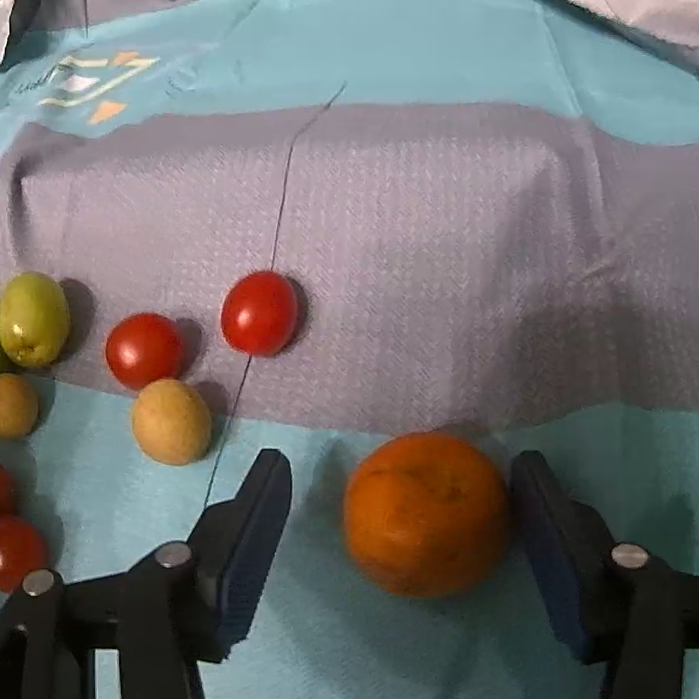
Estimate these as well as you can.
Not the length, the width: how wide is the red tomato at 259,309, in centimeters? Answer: 2.6 centimetres
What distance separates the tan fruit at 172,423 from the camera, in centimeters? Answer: 13.4 centimetres
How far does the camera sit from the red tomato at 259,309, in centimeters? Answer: 15.3 centimetres
